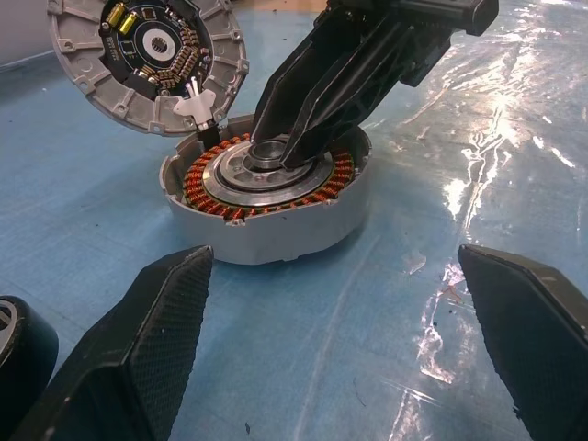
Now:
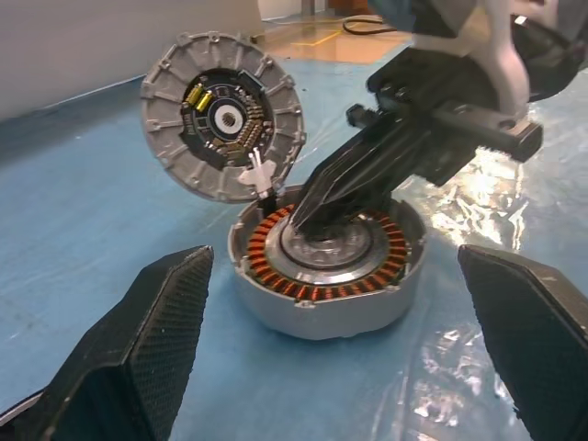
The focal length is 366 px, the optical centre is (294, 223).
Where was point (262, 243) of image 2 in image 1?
[200, 174]
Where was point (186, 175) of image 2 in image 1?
[111, 103]
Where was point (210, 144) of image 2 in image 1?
[140, 72]
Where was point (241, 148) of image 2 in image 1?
[175, 77]
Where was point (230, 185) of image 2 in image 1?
[164, 115]
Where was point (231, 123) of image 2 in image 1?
[163, 49]
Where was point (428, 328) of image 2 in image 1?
[376, 259]
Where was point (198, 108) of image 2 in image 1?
[122, 31]
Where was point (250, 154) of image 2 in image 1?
[187, 84]
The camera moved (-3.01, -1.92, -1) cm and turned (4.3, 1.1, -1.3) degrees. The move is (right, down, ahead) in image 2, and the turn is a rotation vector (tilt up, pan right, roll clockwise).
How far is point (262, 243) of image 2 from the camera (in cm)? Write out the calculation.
Match in image 1: (200, 174)
Lens distortion: small
Without the rotation = (200, 174) rotated by (-4.3, -1.1, 1.3) degrees = (194, 199)
Parallax in x = 194 - 262 = -68 px
Pixels from centre = 194 - 294 = -100 px
Depth = (focal length * move right - pixels from centre * move ahead) / parallax = (366 * (-3.01) - (-100) * (-1)) / (-68) = (-1101.66 - 100) / (-68) = -1201.66 / (-68) = 17.7 cm
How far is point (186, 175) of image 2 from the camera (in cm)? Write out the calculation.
Match in image 1: (111, 103)
Lens distortion: small
Without the rotation = (111, 103) rotated by (-4.3, -1.1, 1.3) degrees = (109, 128)
Parallax in x = 109 - 186 = -77 px
Pixels from centre = 109 - 294 = -185 px
Depth = (focal length * move right - pixels from centre * move ahead) / parallax = (366 * (-3.01) - (-185) * (-1)) / (-77) = (-1101.66 - 185) / (-77) = -1286.66 / (-77) = 16.7 cm
